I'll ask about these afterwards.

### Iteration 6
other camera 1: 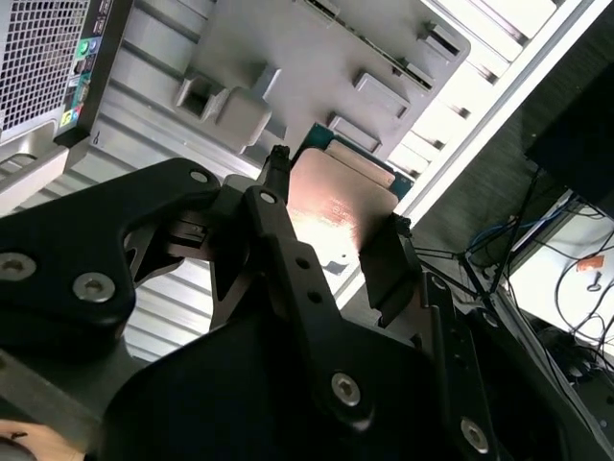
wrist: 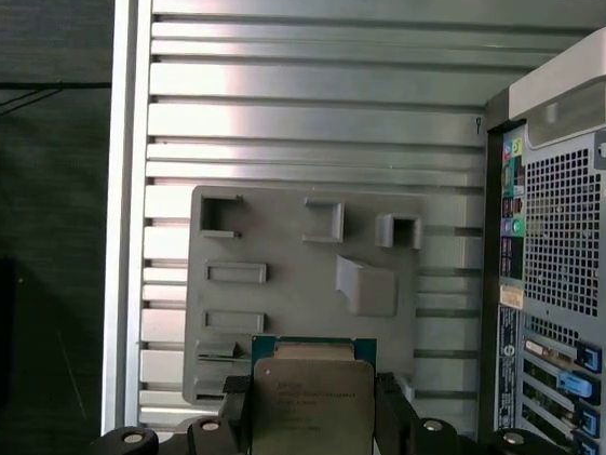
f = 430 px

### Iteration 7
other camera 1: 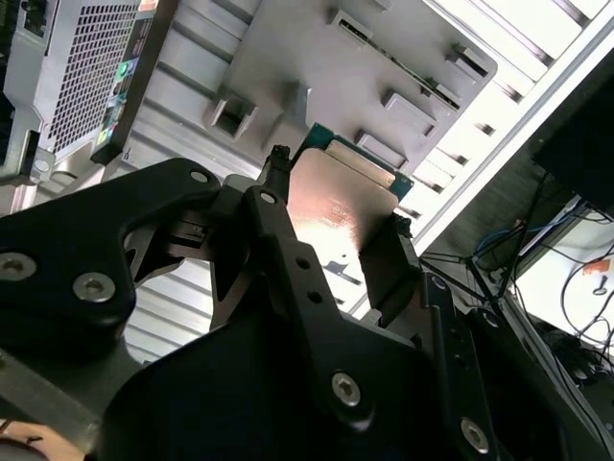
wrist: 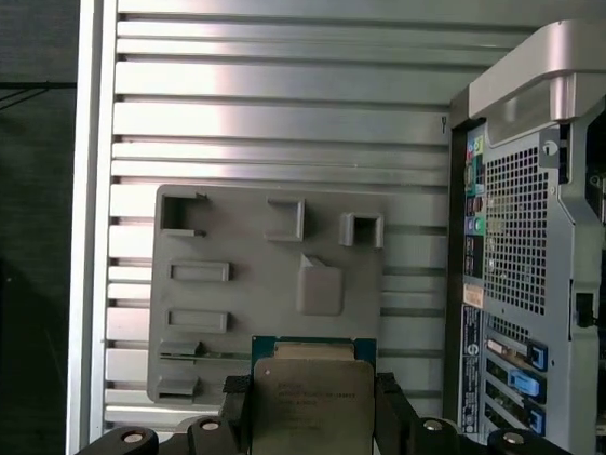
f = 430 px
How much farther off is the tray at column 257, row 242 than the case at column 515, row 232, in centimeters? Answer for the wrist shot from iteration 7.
Around 8.8 centimeters, I think.
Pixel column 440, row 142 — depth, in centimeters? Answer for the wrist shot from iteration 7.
The camera is 42.0 centimeters from pixel column 440, row 142.
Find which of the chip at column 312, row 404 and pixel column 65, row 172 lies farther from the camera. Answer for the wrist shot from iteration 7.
Pixel column 65, row 172, it's more distant.
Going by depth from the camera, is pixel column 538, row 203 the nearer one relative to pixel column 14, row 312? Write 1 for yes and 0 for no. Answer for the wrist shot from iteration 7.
1
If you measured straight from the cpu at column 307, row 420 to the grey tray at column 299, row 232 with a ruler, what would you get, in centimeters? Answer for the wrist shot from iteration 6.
26.5 centimeters
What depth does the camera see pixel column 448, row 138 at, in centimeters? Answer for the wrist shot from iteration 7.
Around 42.0 centimeters.
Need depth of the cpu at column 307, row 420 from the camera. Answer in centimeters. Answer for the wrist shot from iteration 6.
Around 15.0 centimeters.
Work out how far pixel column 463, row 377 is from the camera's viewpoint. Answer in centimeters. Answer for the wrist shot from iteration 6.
42.2 centimeters.
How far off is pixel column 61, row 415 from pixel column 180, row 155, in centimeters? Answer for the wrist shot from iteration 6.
Best guess: 118.5 centimeters.
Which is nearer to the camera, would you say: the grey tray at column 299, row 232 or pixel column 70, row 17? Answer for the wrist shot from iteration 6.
the grey tray at column 299, row 232
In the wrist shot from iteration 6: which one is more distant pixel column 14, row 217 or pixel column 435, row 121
Pixel column 14, row 217 is more distant.
